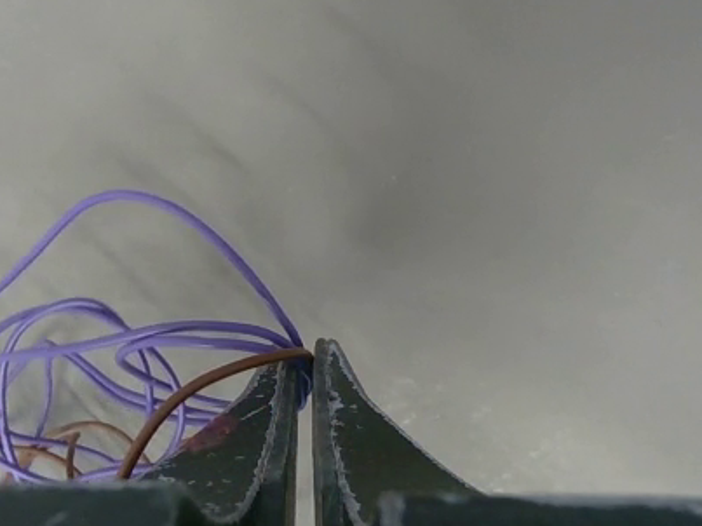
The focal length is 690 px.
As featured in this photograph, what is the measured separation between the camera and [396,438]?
0.305ft

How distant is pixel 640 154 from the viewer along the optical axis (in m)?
0.139

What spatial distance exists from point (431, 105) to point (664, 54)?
0.047 meters

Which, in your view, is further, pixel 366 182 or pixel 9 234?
pixel 9 234

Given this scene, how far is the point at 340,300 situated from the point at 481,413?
0.146 feet

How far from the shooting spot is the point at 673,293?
0.475ft

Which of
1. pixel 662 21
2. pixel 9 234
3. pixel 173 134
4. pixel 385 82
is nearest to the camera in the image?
pixel 662 21

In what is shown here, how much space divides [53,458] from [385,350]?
0.134 meters

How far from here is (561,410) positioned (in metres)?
0.161

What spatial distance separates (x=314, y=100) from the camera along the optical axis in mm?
160

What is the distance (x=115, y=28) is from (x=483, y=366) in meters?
0.126

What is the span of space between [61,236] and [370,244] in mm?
98

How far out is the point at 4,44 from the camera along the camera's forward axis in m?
0.188

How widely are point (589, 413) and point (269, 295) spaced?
84mm

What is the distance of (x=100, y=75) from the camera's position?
180 millimetres

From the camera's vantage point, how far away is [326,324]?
17.7 cm

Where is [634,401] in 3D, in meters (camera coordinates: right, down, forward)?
(0.064, 0.031, 0.155)

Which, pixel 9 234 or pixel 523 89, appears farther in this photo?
pixel 9 234

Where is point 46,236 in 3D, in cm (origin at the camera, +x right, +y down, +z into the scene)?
(-9.3, -0.8, 20.4)

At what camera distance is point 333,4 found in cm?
15.2

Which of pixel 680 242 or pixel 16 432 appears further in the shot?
pixel 16 432

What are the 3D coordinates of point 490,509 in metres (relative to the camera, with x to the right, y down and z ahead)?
(0.007, 0.012, 0.033)

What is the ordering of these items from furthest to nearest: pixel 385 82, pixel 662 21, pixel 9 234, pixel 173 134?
pixel 9 234, pixel 173 134, pixel 385 82, pixel 662 21
